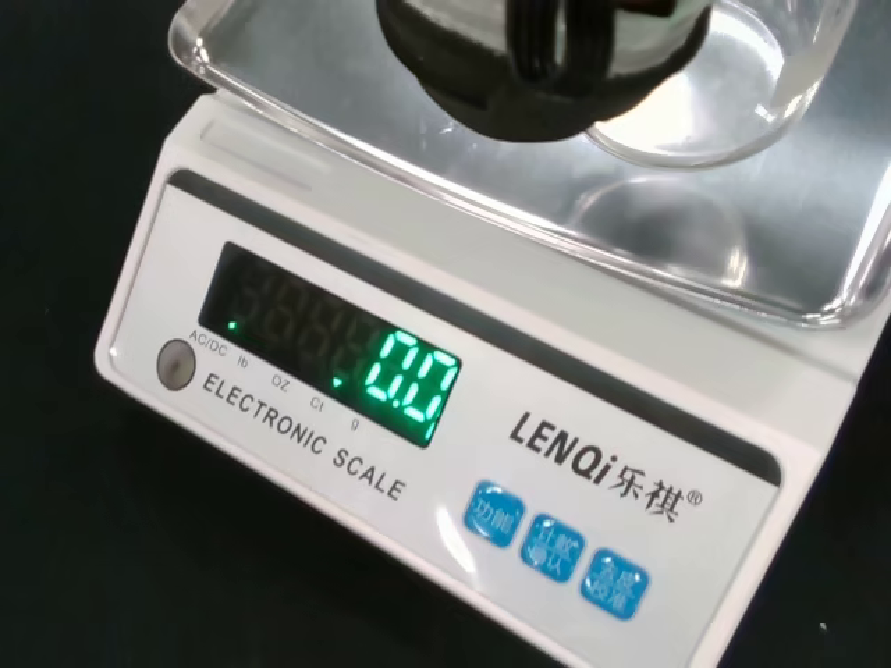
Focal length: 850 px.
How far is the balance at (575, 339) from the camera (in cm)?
21.9
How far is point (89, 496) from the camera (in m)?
0.256
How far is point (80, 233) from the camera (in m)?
0.294
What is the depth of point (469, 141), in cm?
20.3
